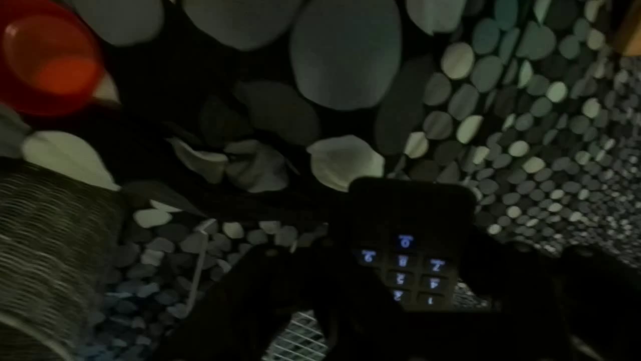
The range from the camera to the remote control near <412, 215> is 0.15 metres.
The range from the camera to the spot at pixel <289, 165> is 0.46 metres.
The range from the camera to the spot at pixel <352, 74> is 0.37 metres.
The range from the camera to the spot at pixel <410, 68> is 0.39 metres.
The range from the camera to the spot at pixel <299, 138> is 0.42 metres.
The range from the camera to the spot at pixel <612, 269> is 0.11 metres.
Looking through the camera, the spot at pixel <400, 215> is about 0.15 metres away.
